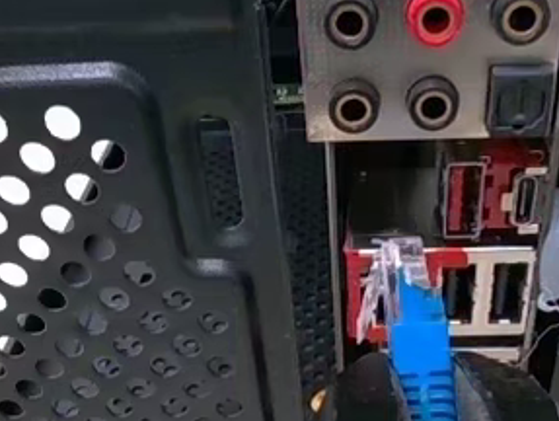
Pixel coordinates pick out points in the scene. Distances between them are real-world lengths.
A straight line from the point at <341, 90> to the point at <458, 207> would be 0.03 metres long.
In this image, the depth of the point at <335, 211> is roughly 0.13 metres.
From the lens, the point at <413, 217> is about 0.13 metres away.
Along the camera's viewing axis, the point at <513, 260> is 0.13 metres out.
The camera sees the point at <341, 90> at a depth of 0.11 metres.
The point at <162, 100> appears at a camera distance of 0.11 metres.
